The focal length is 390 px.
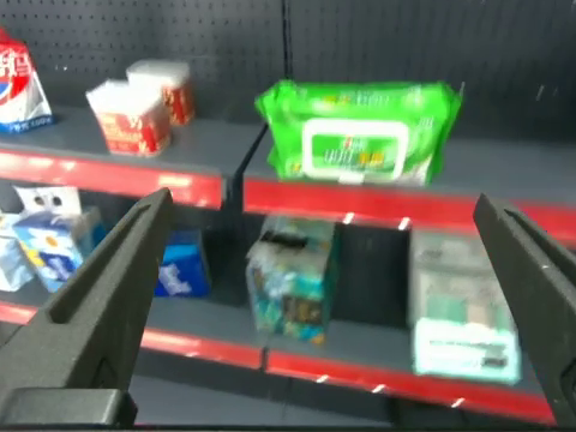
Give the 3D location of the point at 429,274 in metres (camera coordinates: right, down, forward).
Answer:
(0.267, 0.110, 0.737)

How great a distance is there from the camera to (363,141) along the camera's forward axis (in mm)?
437

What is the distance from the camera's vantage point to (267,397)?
1.003 metres

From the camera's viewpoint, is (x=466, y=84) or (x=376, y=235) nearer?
(x=466, y=84)

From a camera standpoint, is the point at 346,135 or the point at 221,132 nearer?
the point at 346,135

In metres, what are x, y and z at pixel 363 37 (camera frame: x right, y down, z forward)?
(0.125, -0.294, 0.654)

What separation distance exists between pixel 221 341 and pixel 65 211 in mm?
387

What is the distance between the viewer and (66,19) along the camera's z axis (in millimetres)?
733

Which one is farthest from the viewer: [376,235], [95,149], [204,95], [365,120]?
[376,235]

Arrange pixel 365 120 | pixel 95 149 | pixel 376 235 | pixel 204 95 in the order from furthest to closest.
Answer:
pixel 376 235, pixel 204 95, pixel 95 149, pixel 365 120

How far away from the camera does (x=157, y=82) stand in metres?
0.564

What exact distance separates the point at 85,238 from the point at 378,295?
1.947 feet

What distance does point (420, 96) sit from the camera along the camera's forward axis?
1.433 ft

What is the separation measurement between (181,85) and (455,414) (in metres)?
0.979

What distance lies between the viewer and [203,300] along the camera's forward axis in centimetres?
82.9

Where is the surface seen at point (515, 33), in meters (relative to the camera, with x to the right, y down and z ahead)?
(0.358, -0.287, 0.614)

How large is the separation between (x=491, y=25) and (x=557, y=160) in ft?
0.826

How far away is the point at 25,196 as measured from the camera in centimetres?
76.6

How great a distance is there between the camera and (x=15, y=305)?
2.664ft

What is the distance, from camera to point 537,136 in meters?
0.565

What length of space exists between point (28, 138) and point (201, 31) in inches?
12.90

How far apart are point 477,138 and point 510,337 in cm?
37.0

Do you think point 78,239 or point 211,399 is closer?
point 78,239
